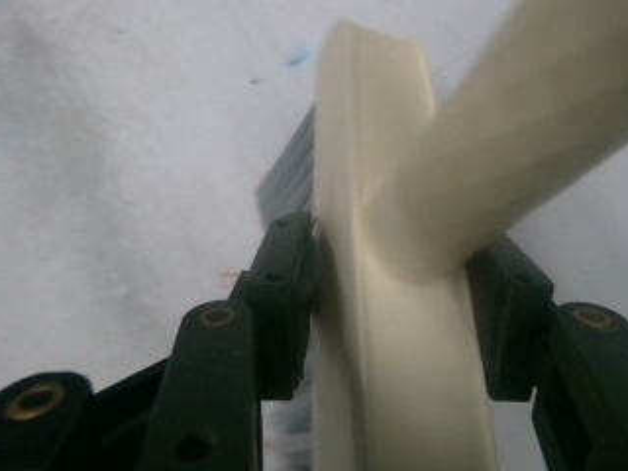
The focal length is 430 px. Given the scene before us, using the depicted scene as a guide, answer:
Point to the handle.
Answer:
(558, 118)

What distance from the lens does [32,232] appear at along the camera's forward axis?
21.1 cm

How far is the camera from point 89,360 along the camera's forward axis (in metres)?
0.190

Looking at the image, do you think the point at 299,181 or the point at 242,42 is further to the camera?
the point at 242,42

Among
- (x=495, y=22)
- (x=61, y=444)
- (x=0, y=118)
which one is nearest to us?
(x=61, y=444)

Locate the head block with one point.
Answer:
(391, 373)

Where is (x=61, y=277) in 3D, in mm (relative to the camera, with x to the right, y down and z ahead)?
(-114, 19, 202)

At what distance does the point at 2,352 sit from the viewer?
200 mm

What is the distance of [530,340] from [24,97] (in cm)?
26.3

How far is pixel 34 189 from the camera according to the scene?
0.711 ft

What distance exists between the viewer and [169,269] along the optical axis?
191 millimetres

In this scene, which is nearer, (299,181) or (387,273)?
(387,273)

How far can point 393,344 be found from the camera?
7.6 centimetres

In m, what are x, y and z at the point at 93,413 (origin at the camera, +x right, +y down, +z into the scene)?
(-0.030, 0.024, 0.060)

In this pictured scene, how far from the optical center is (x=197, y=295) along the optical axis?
18.5 centimetres

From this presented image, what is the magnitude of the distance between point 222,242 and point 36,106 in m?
0.130

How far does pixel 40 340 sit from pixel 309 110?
6.19 inches

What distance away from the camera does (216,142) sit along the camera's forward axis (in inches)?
7.88

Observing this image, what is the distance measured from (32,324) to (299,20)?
0.187 m
